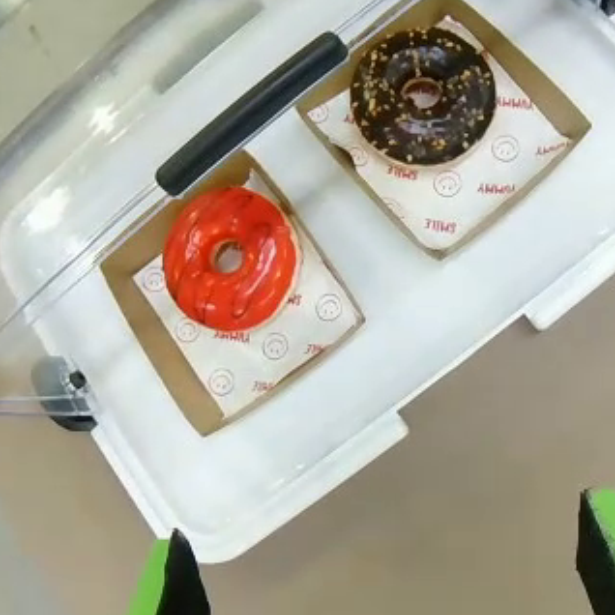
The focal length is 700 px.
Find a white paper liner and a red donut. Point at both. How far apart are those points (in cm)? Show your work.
White paper liner: pixel (441, 202), depth ~ 44.2 cm
Red donut: pixel (231, 250), depth ~ 46.0 cm
Gap in the image plane ~ 14.0 cm
Depth gap = 46.0 - 44.2 = 1.8 cm
Distance = sqrt(gap in the image plane**2 + depth gap**2) = sqrt(14.0**2 + 1.8**2) = 14.1 cm
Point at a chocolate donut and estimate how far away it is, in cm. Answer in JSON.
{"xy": [424, 86], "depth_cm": 42.4}
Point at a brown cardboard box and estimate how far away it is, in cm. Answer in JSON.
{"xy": [519, 64], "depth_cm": 41.9}
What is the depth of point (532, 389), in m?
0.43
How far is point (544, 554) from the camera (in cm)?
42.3
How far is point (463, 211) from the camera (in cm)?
43.9
